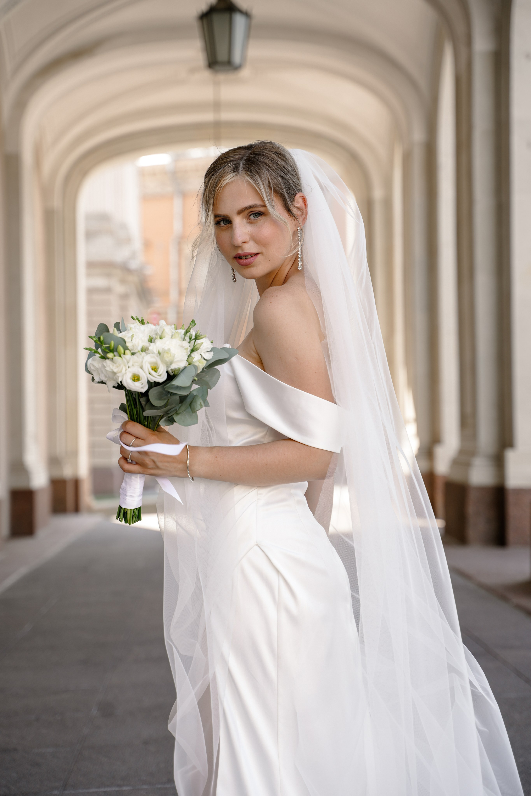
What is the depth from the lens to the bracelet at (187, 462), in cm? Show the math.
Edge pixels: (185, 445), (191, 481)
Real size across the line of sight ≈ 6.0 cm
Apparent size = √((191 − 185)² + (481 − 445)²) = 36 px
Focal length ≈ 1410 px
Distance = focal length × real size ÷ apparent size = 1410 × 6.0 ÷ 36 = 235.0 cm
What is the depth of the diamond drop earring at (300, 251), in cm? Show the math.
Edge pixels: (299, 227), (300, 270)
Real size across the line of sight ≈ 7.3 cm
Apparent size = √((300 − 299)² + (270 − 227)²) = 43 px
Distance = focal length × real size ÷ apparent size = 1410 × 7.3 ÷ 43 = 239.4 cm
